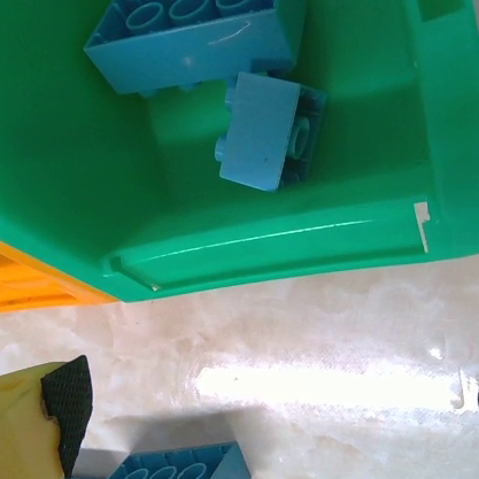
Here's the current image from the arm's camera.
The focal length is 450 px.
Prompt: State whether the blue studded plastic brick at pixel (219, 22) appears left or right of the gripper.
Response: Left.

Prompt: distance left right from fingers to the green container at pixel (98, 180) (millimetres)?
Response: 58 millimetres to the left.

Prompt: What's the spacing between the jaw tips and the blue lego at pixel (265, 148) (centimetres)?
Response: 6.5 centimetres.

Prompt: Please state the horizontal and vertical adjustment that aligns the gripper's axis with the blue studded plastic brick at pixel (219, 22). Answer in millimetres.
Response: 17 millimetres to the left, 66 millimetres up.

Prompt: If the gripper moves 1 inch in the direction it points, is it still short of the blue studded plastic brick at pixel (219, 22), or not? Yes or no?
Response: Yes.

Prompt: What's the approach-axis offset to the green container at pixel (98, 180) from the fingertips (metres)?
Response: 0.065 metres.

